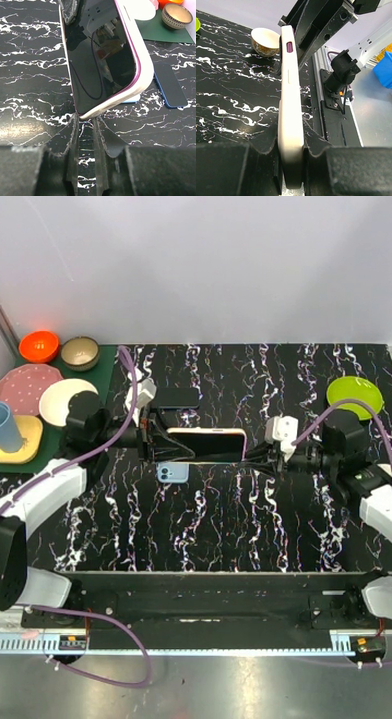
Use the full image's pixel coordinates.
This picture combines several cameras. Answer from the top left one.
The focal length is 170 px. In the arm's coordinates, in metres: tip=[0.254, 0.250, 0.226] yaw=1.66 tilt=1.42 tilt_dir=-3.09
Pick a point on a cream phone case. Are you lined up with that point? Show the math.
Cream phone case: pixel (143, 75)
Where the gripper would land if lowered vertically: (86, 117)
Gap right in the image ~ 0.015 m
Gap up in the image ~ -0.004 m
Image right, in the arm's axes = (cos(yaw), sin(yaw)) = (cos(1.66), sin(1.66)) = (-0.089, 0.996)
Image up, in the arm's axes = (-sin(yaw), cos(yaw)) = (-0.996, -0.089)
Move = gap right * image right + gap up * image up = 0.015 * (-0.089, 0.996) + (-0.004) * (-0.996, -0.089) = (0.003, 0.015) m
New position = tip + move = (0.254, 0.250) + (0.003, 0.015) = (0.257, 0.265) m
Length of the move = sqrt(0.003**2 + 0.015**2) = 0.015 m
Lined up (within 0.02 m)? 0.015 < 0.02, so yes
